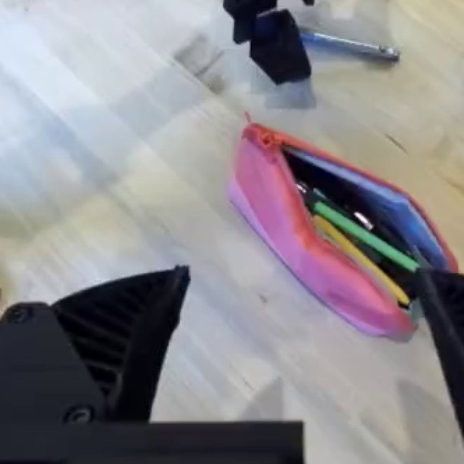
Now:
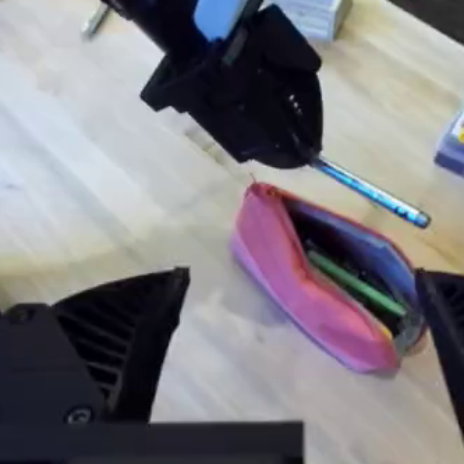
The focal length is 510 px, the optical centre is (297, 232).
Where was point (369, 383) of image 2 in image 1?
[382, 347]
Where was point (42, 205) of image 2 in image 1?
[20, 149]
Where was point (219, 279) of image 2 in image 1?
[217, 231]
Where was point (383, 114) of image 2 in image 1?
[406, 24]
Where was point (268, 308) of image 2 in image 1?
[271, 265]
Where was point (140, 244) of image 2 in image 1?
[129, 193]
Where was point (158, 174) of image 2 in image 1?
[145, 109]
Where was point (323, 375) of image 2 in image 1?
[332, 338]
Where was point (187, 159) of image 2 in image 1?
[177, 89]
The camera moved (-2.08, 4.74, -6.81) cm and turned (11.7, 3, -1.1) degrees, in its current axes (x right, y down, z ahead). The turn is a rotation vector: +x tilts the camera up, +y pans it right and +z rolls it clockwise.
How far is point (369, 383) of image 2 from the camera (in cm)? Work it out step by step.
Match in image 1: (382, 347)
Lens distortion: small
Corrected for the turn = (382, 347) rotated by (-11.7, -3, 1.1) degrees = (356, 464)
Shift in y = 464 − 383 = 81 px
Pixels from centre = 464 − 232 = 232 px
Depth = (focal length × move down − pixels from centre × move ahead) / shift = (510 × 4.74 − 232 × (-6.81)) / 81 = (2417.4 − (-1579.92)) / 81 = 3997.32 / 81 = 49.3 cm
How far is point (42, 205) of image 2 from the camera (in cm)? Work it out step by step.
Match in image 1: (20, 149)
Lens distortion: small
Corrected for the turn = (20, 149) rotated by (-11.7, -3, 1.1) degrees = (-11, 247)
Shift in x = -11 − 42 = -53 px
Pixels from centre = -11 − 297 = -308 px
Depth = (focal length × move right − pixels from centre × move ahead) / shift = (510 × (-2.08) − (-308) × (-6.81)) / (-53) = (-1060.8 − 2097.48) / (-53) = -3158.28 / (-53) = 59.6 cm
